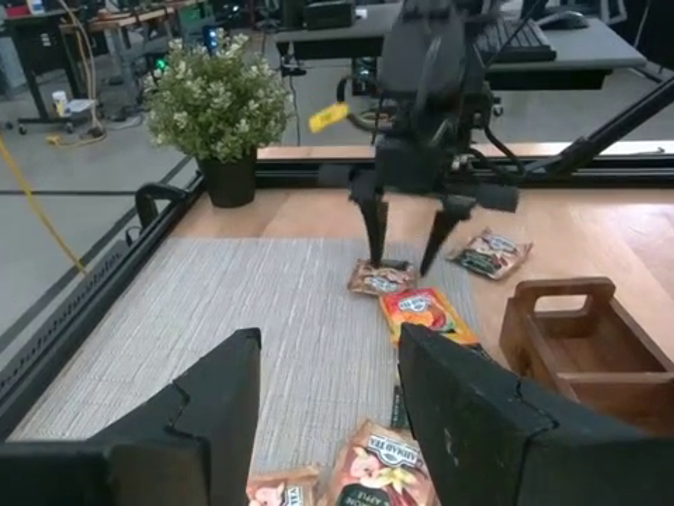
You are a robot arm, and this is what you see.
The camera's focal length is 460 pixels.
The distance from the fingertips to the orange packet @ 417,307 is 33 cm.
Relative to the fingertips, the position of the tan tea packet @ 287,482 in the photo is lower.
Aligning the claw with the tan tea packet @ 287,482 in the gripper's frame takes 1 cm to the left and 18 cm down.
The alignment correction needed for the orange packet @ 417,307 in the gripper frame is 11 cm to the right and 13 cm down.
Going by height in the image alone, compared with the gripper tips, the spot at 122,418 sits lower.
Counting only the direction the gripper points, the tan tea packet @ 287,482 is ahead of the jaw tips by 13 cm.
